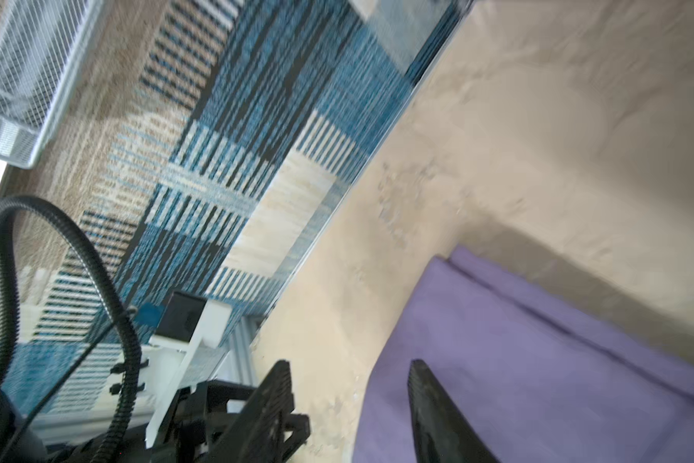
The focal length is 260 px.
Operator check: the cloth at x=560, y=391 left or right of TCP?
Pretty sure it's right.
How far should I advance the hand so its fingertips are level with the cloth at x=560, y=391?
It's 6.8cm.
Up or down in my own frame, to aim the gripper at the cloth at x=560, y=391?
The gripper should go down.
